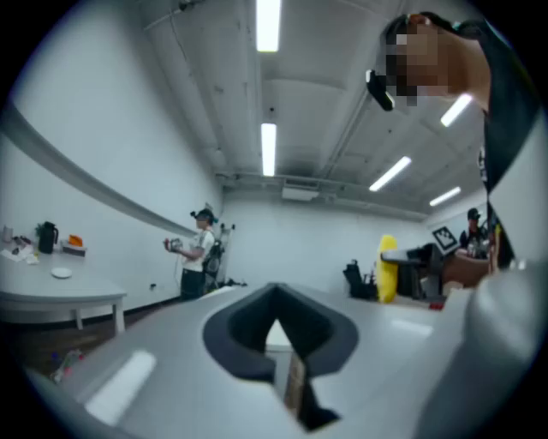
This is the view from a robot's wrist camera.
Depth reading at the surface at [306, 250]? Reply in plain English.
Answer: The depth is 3.42 m.
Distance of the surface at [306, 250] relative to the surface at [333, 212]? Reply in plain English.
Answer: It's about 1.48 m.
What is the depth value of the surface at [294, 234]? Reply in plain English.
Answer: Close to 3.54 m.
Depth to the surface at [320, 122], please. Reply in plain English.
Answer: Somewhere near 2.03 m.
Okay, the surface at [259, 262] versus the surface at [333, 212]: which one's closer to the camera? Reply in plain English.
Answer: It looks like the surface at [259, 262] is nearer.
